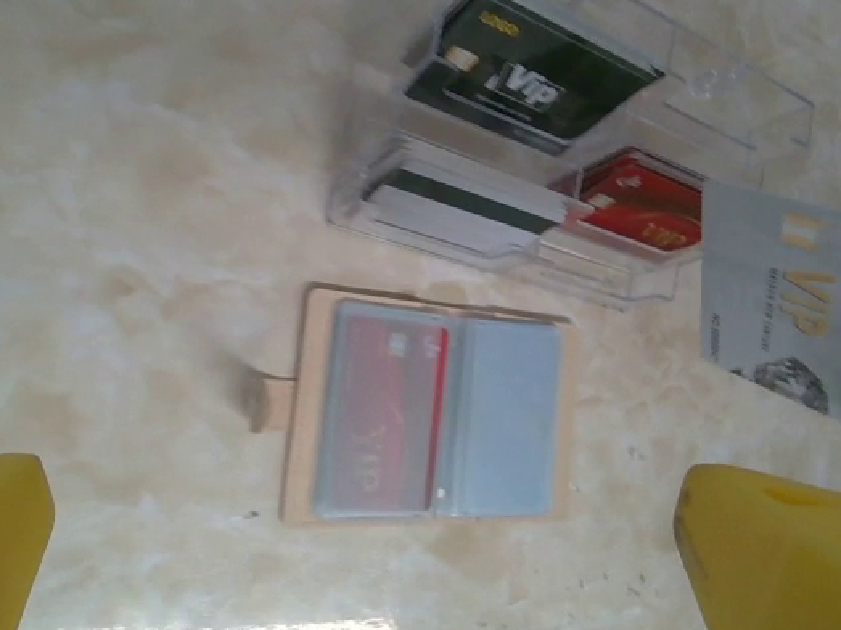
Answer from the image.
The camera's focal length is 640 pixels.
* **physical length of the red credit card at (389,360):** 9.1 cm
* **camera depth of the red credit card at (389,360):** 29.4 cm
